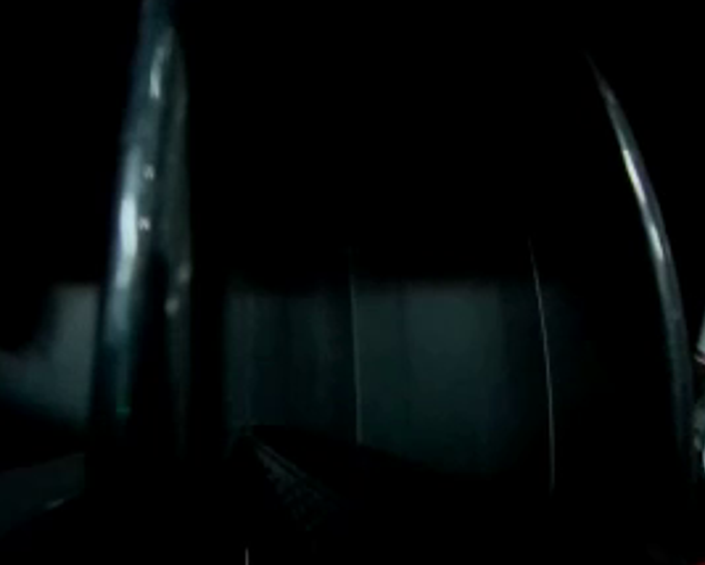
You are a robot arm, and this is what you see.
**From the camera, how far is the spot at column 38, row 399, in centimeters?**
Looking through the camera, the spot at column 38, row 399 is about 21.4 cm away.

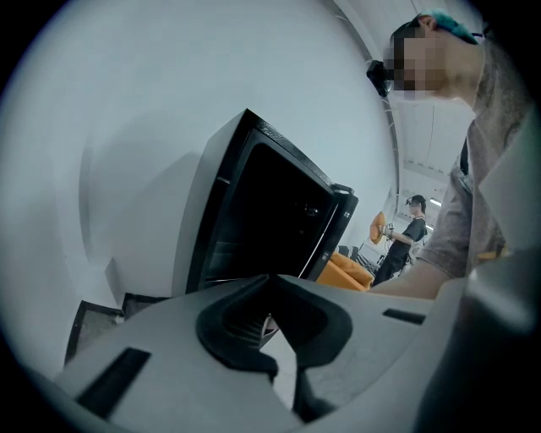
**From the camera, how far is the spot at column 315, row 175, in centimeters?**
Looking through the camera, the spot at column 315, row 175 is about 27.9 cm away.

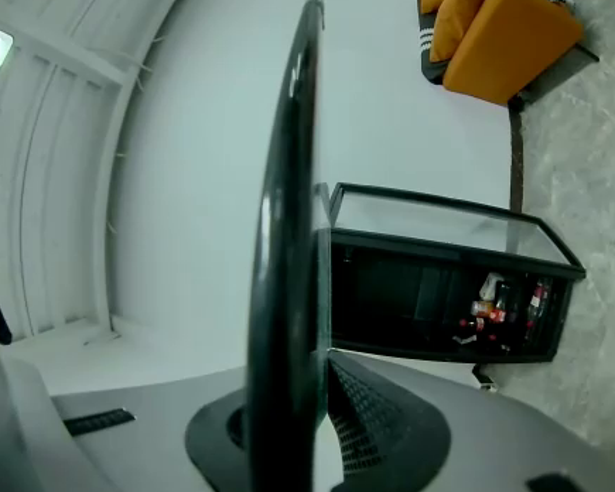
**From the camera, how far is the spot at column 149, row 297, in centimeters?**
Looking through the camera, the spot at column 149, row 297 is about 137.7 cm away.

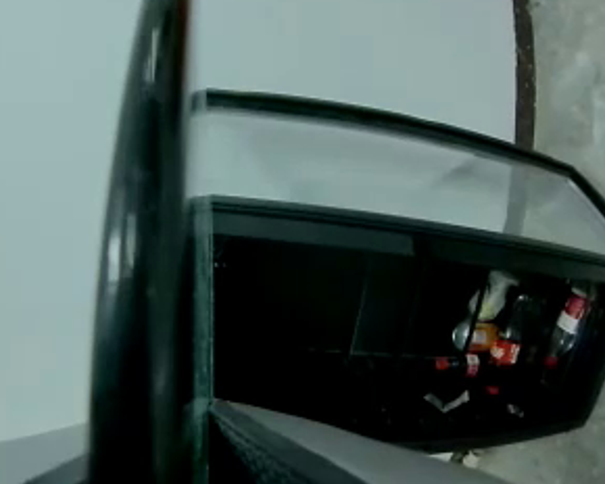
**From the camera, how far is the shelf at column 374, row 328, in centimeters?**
Looking through the camera, the shelf at column 374, row 328 is about 79.3 cm away.

